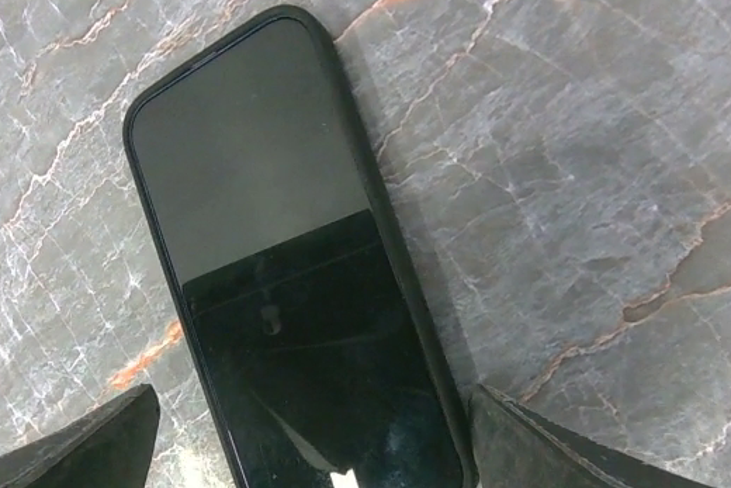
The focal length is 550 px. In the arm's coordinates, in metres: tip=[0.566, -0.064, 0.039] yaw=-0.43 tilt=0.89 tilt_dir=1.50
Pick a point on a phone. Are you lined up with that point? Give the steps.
Phone: at (336, 407)
Where the gripper would land, going straight down: (329, 392)
Error right in the image ≈ 0.003 m
Error up in the image ≈ -0.004 m
Image right, in the arm's axes = (cos(yaw), sin(yaw)) = (cos(-0.43), sin(-0.43)) = (0.909, -0.417)
Image up, in the arm's axes = (-sin(yaw), cos(yaw)) = (0.417, 0.909)
Move = error right × image right + error up × image up = 0.003 × (0.909, -0.417) + (-0.004) × (0.417, 0.909) = (0.001, -0.005) m
Goal = tip + move = (0.566, -0.064) + (0.001, -0.005) = (0.567, -0.069) m
Length of the move = √(0.001² + (-0.005)²) = 0.005 m
Lined up (within 0.02 m)? 0.005 < 0.02, so yes
